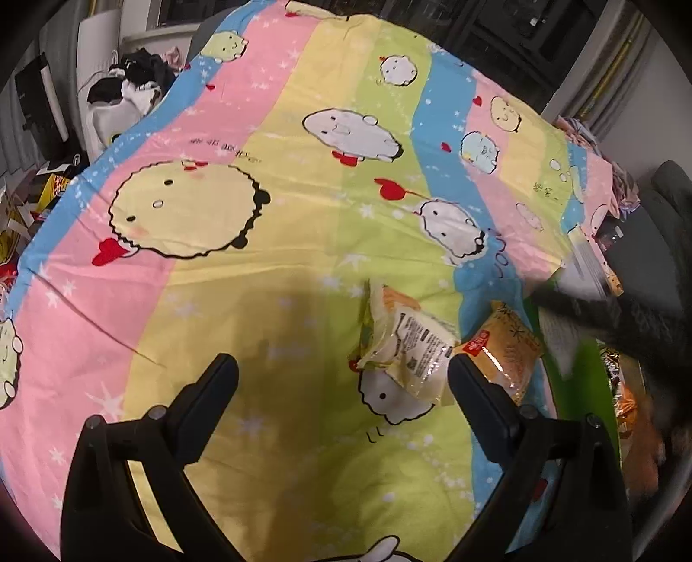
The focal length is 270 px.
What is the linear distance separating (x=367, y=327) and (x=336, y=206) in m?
0.131

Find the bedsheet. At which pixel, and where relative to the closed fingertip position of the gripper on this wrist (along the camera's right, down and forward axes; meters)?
(216,216), offset (-0.109, -0.091, 0.069)

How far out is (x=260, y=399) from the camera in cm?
14.1

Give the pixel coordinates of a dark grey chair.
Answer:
(662, 225)

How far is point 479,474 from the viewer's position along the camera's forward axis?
0.473ft

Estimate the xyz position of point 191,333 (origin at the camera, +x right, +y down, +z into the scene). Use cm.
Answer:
(-9.7, 3.1, 14.4)

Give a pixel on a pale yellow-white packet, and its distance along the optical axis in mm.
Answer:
[407,346], 165 mm

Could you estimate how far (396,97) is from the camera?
408mm

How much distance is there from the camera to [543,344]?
0.236m

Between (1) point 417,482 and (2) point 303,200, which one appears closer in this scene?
(1) point 417,482

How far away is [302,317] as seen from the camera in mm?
181

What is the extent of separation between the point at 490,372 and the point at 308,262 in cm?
17.3

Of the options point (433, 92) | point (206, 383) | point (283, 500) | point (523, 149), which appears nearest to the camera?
point (206, 383)

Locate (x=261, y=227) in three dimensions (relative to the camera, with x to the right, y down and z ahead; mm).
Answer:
(-71, -47, 212)

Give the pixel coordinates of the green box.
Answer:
(597,380)

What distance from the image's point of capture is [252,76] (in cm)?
32.8

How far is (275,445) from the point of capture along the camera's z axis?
5.02 inches

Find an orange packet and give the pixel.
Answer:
(505,349)

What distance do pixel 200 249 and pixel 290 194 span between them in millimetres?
106

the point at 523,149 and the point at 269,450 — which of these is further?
the point at 523,149

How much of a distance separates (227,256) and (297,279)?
0.186 ft

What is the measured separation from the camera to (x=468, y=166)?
0.457 metres
